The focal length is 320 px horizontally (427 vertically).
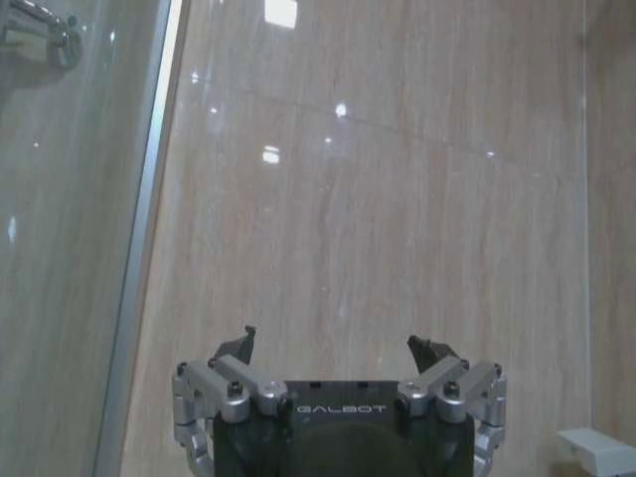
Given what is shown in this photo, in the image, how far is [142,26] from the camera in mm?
683

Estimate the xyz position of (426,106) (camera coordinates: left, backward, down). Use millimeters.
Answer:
(-273, -815, -261)

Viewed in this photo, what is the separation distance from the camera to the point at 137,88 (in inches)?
25.67

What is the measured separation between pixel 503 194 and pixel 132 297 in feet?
2.87

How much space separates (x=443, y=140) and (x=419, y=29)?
22.9 cm

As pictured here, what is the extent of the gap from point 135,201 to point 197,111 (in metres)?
0.20

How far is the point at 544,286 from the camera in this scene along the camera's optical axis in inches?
31.83

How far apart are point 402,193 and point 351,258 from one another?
18.0cm

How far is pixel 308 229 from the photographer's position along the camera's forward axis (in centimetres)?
72.6

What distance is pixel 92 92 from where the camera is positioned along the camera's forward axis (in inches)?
25.60

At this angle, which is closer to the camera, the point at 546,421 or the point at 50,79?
the point at 50,79

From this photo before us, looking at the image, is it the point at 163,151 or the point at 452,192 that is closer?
the point at 163,151

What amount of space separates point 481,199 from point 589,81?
44.0cm

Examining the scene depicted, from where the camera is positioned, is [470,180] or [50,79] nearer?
[50,79]

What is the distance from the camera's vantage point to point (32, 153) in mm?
617

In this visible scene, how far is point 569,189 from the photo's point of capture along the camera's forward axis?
86.4 cm

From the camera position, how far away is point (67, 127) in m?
0.63

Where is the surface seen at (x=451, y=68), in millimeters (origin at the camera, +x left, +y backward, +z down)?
(-347, -838, -345)

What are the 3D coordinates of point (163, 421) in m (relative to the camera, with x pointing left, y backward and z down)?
(0.296, -0.610, 0.254)

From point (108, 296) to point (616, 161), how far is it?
1.20 meters

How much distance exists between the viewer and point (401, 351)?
0.72 m
